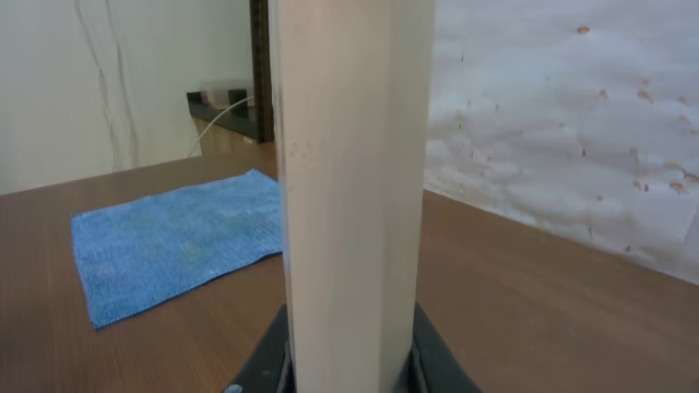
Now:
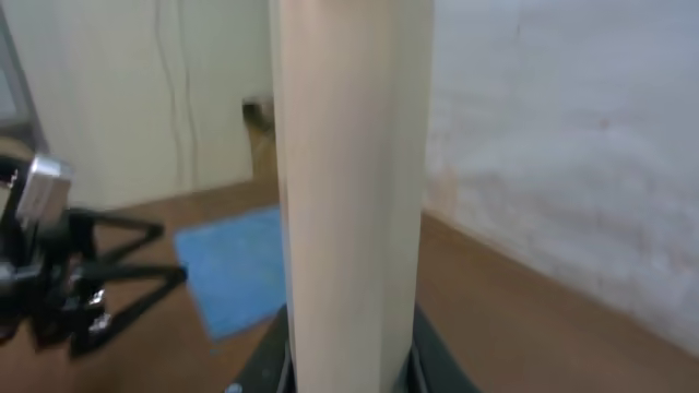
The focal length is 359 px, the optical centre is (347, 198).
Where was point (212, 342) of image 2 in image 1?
[93, 333]
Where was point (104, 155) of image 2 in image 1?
[25, 154]
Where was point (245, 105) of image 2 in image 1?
[189, 93]
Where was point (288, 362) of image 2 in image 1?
on the gripper
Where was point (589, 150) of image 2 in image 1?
[566, 63]
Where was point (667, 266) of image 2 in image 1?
[669, 189]
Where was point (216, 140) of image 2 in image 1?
[161, 134]
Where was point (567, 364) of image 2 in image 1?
[565, 316]
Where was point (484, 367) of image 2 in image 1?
[462, 330]
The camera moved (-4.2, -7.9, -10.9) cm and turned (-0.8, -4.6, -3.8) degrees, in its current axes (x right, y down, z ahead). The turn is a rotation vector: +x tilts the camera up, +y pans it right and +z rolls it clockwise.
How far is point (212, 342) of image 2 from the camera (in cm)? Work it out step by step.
Match in image 1: (93, 333)
Lens distortion: small
Without the rotation = (93, 333) rotated by (0.8, 4.6, 3.8) degrees = (127, 305)
Parallax in x = 127 − 212 = -85 px
Pixels from centre = 127 − 347 = -220 px
Depth = (focal length × move right − pixels from centre × move ahead) / parallax = (359 × (-4.2) − (-220) × (-10.9)) / (-85) = (-1507.8 − 2398) / (-85) = -3905.8 / (-85) = 46.0 cm
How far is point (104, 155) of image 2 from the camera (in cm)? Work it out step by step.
Match in image 1: (25, 154)
Lens distortion: small
Without the rotation = (25, 154) rotated by (0.8, 4.6, 3.8) degrees = (76, 133)
Parallax in x = 76 − 104 = -28 px
Pixels from centre = 76 − 347 = -271 px
Depth = (focal length × move right − pixels from centre × move ahead) / parallax = (359 × (-4.2) − (-271) × (-10.9)) / (-28) = (-1507.8 − 2953.9) / (-28) = -4461.7 / (-28) = 159.3 cm
